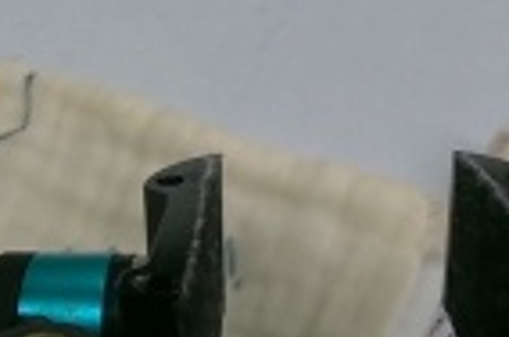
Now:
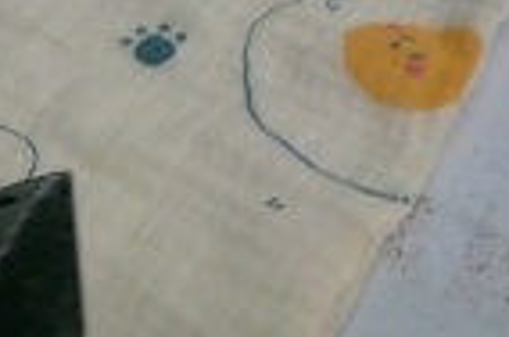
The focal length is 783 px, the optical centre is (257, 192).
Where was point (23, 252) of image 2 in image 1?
on the gripper
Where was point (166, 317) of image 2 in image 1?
out of view
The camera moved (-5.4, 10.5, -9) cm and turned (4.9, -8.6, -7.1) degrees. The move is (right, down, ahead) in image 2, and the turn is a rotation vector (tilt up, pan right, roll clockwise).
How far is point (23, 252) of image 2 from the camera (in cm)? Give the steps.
Match in image 1: it moves with the camera, so can't triangulate
Depth by eye ≈ 8.6 cm
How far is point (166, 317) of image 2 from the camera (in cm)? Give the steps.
Match in image 1: out of view, so can't triangulate
Depth by eye ≈ 15.3 cm
